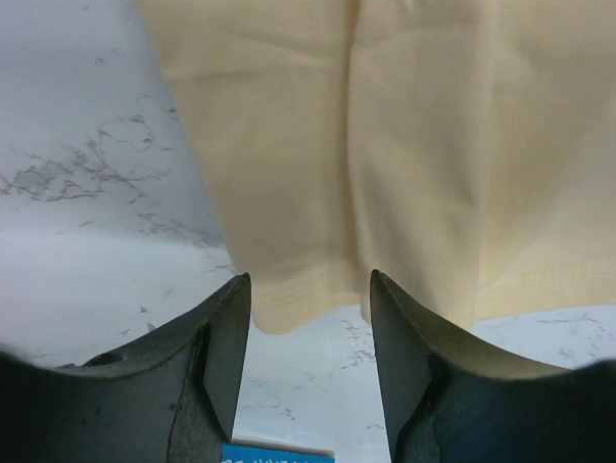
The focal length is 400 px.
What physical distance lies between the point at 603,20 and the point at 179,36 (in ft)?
0.432

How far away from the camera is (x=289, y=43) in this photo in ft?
0.422

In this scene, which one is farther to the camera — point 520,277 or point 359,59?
point 520,277

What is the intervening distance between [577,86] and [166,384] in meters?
0.150

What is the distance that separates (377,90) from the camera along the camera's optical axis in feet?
0.431

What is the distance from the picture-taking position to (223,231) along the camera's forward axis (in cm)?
17.5

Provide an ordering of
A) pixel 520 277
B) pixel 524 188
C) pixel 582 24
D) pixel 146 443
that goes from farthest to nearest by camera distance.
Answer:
pixel 520 277, pixel 524 188, pixel 582 24, pixel 146 443

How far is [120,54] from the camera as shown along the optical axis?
5.27 inches

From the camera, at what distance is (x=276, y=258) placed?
0.179 m

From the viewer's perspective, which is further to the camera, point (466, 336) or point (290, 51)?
point (290, 51)

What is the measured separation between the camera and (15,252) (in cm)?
19.1

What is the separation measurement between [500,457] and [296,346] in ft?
0.568

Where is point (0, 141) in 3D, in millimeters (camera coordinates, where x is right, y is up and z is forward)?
(-120, 35, 156)

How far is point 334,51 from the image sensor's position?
0.425 feet

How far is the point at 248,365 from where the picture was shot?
0.233 meters

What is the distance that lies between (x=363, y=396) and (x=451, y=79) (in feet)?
0.628

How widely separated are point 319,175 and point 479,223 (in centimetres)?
6.4

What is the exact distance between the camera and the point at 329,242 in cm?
17.4

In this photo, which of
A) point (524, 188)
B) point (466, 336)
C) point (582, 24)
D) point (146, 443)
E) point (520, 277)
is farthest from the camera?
point (520, 277)

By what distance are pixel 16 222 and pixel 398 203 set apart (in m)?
0.168

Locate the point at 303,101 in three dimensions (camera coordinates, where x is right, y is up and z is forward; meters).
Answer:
(-0.001, 0.045, 0.140)

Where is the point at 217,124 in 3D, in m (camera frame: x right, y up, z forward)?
(-0.033, 0.039, 0.147)

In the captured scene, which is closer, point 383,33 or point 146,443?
point 146,443
